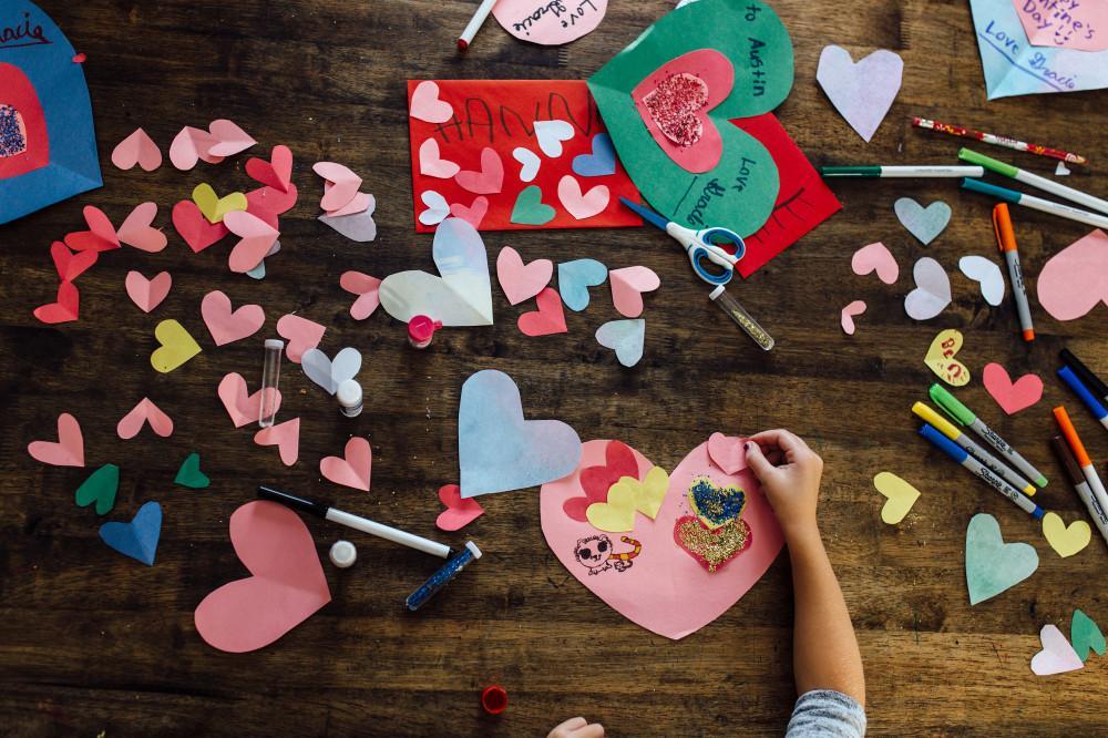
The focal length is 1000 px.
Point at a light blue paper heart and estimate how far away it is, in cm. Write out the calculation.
Location: (508, 440)
Edges: (461, 401), (561, 478)
Span in pixels = sqrt((561 - 461)**2 + (478 - 401)**2) = 126 px
Real span ~ 11.1 cm
Depth = focal length * real span / span in pixels = 1000 * 11.1 / 126 = 88.1 cm
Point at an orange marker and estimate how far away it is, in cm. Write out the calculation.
Location: (1013, 267)
Edges: (998, 204), (1030, 340)
Span in pixels = sqrt((1030 - 998)**2 + (340 - 204)**2) = 140 px
Real span ~ 13.3 cm
Depth = focal length * real span / span in pixels = 1000 * 13.3 / 140 = 95.0 cm
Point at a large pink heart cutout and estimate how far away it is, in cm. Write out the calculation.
Location: (659, 559)
Edges: (542, 525), (768, 567)
Span in pixels = sqrt((768 - 542)**2 + (567 - 525)**2) = 230 px
Real span ~ 20.3 cm
Depth = focal length * real span / span in pixels = 1000 * 20.3 / 230 = 88.3 cm
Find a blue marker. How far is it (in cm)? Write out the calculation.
Location: (981, 470)
Edges: (921, 426), (1042, 516)
Span in pixels = sqrt((1042 - 921)**2 + (516 - 426)**2) = 151 px
Real span ~ 13.9 cm
Depth = focal length * real span / span in pixels = 1000 * 13.9 / 151 = 92.1 cm
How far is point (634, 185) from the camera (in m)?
0.919
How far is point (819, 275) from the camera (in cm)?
93.2
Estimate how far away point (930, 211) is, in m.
0.950
